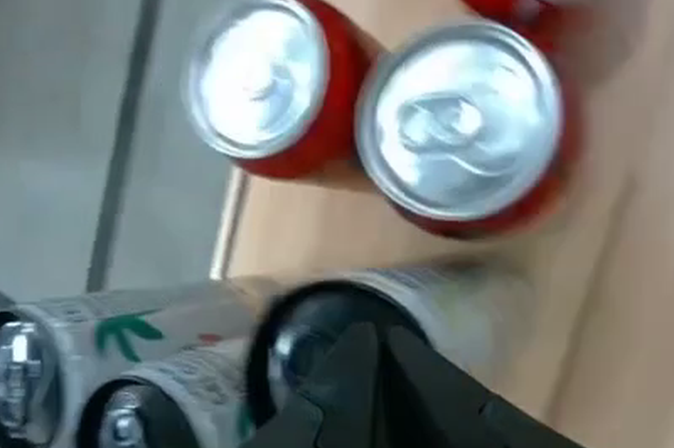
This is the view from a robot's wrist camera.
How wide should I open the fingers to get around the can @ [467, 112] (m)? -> 0.054
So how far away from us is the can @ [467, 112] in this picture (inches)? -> 5.7
